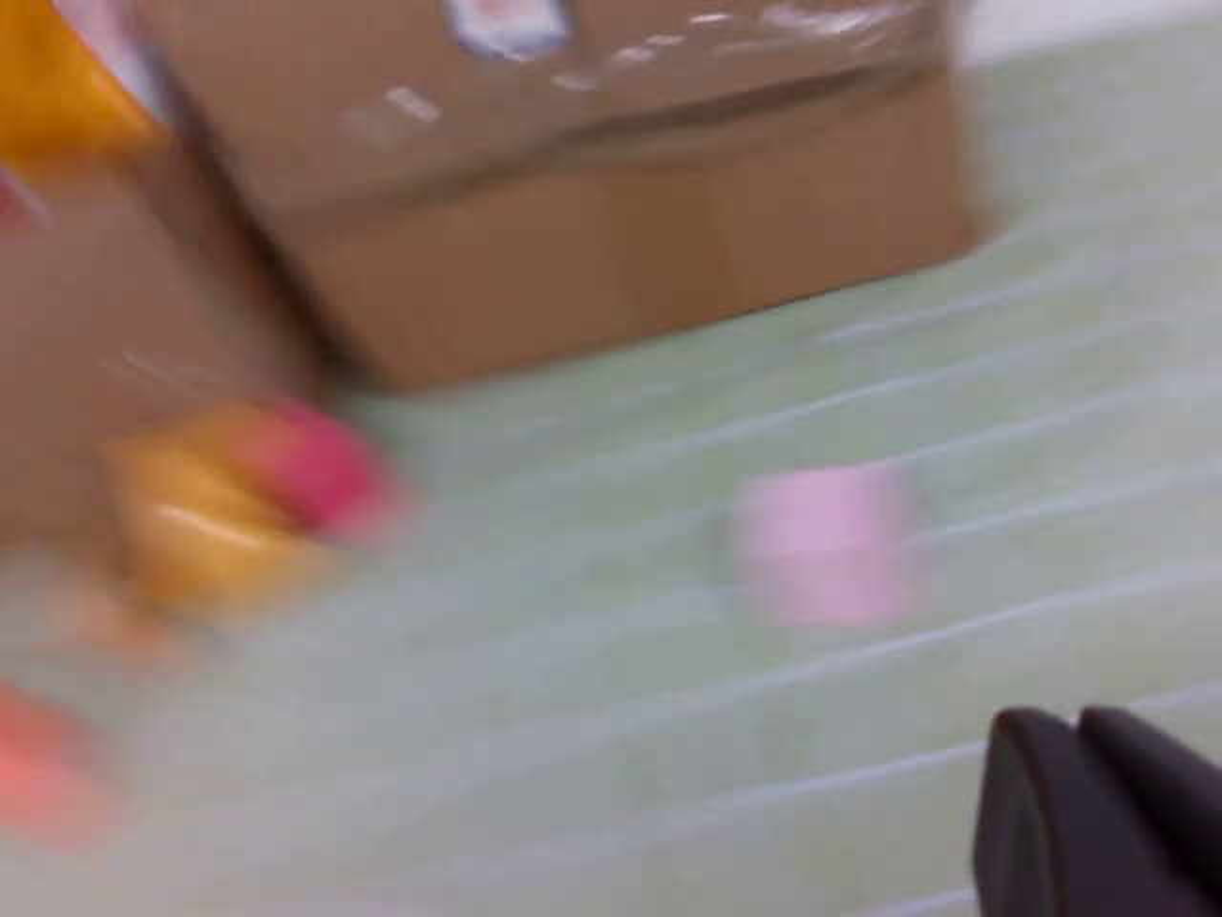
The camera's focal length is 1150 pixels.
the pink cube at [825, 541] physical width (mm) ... 55
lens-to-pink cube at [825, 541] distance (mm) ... 334
